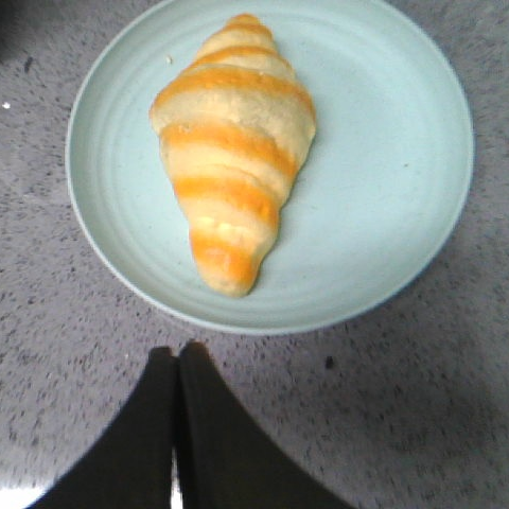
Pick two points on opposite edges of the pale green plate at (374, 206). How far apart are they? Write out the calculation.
True span ≈ 19.5 cm
Opposite edges: (67, 167), (472, 167)
Span in the image = 472 - 67 = 405 px
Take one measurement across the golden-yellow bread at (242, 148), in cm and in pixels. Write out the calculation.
True span ≈ 11.4 cm
Opposite edges: (207, 39), (273, 242)
Span in the image = √((273 - 207)² + (242 - 39)²) = 213 px
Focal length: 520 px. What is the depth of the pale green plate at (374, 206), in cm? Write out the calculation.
Depth = focal length × true span / span in the image = 520 × 19.5 / 405 = 25.0 cm
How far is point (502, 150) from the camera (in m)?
0.270
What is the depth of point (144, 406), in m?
0.086
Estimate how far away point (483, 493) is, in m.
0.224
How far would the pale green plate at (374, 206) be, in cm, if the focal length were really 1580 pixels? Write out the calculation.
Depth = focal length × true span / span in the image = 1580 × 19.5 / 405 = 76.1 cm
